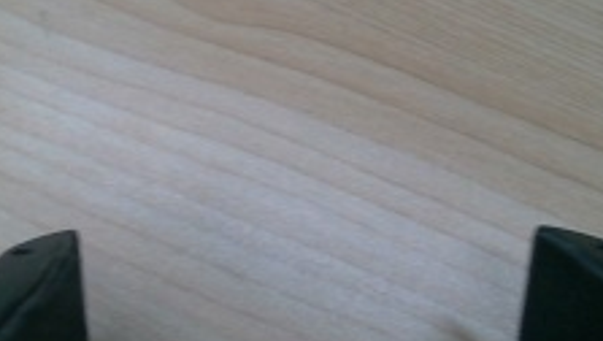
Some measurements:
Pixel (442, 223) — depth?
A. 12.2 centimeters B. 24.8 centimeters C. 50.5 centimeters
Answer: A. 12.2 centimeters
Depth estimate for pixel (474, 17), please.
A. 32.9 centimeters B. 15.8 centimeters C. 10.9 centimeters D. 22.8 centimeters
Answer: B. 15.8 centimeters
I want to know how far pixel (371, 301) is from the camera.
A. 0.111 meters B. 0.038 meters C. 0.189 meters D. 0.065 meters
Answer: A. 0.111 meters
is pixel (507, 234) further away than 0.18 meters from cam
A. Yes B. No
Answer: B. No
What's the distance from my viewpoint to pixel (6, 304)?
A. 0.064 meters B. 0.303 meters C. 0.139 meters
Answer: A. 0.064 meters
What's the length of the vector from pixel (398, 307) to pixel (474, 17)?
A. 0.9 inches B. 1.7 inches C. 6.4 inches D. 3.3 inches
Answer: D. 3.3 inches
